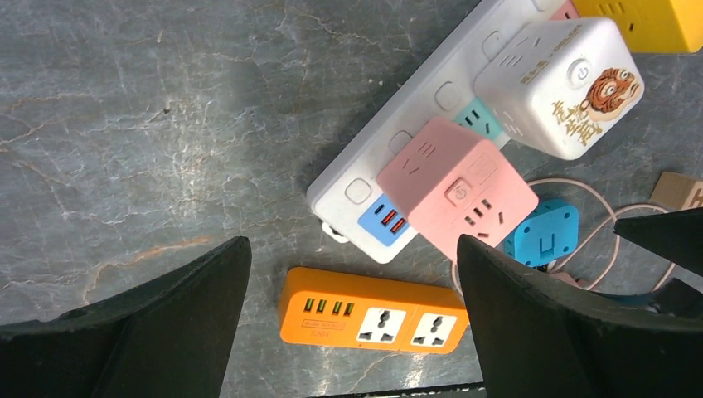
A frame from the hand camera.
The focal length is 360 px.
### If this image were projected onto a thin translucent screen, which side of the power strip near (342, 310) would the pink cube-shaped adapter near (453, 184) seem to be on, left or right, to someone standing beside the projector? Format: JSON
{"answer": "right"}

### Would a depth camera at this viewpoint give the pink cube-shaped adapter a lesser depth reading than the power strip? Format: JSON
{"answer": "yes"}

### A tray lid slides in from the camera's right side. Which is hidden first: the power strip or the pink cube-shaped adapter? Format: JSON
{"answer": "the pink cube-shaped adapter"}

